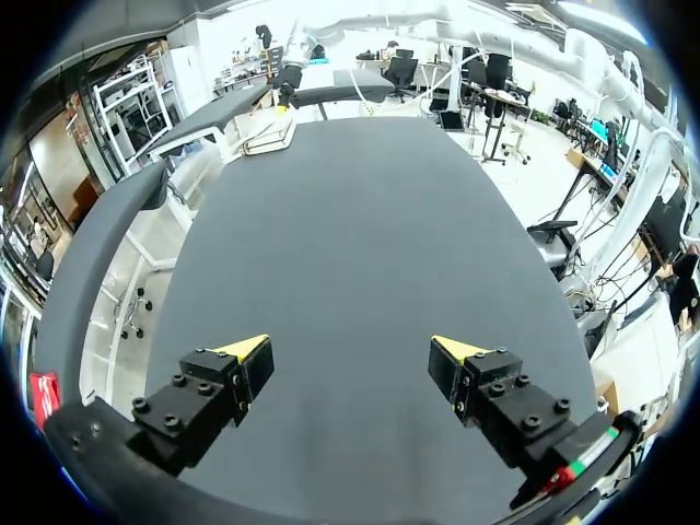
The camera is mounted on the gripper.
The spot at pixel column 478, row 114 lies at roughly 299 centimetres from the camera.
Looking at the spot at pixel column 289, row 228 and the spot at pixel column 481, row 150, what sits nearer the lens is the spot at pixel column 289, row 228.
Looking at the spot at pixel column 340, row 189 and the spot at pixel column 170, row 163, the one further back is the spot at pixel column 170, row 163.
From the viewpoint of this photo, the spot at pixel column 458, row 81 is 149 centimetres away.
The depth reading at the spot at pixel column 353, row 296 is 30 centimetres.
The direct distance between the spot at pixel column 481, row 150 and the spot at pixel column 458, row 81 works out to 73 centimetres.
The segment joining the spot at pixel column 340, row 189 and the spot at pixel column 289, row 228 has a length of 13 centimetres.
